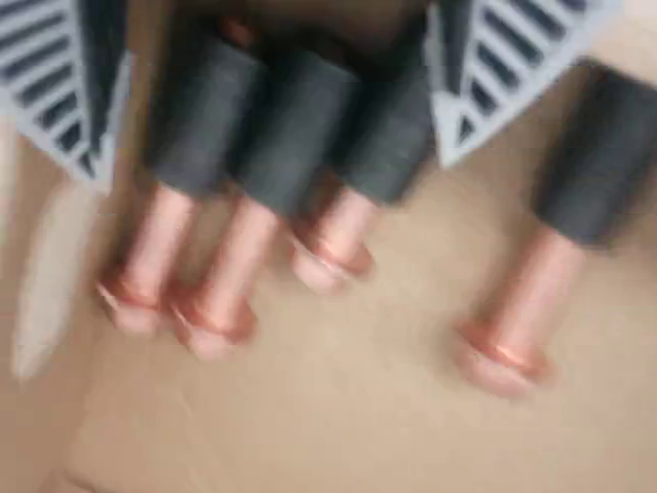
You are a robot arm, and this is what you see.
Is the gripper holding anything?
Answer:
The gripper doesn't appear to be holding anything, though its fingers are close to some of the bolts.
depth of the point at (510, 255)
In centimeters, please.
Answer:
Approximately 13.5 centimeters
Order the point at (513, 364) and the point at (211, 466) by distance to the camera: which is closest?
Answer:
The point at (513, 364)
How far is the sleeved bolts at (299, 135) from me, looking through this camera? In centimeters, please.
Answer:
Approximately 11.8 centimeters
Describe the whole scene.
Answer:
Four copper-coloured bolts with black sleeves lie on a tan, cardboard-like surface, three grouped together and one apart on the right. Two grey gripper fingers with ribbed, slotted sides reach in from the top. The image is blurry.
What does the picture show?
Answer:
A blurry close-up of four copper-coloured bolts with black sleeves on a tan surface, with the ribbed grey gripper fingers at the top.
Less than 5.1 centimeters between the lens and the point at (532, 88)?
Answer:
No
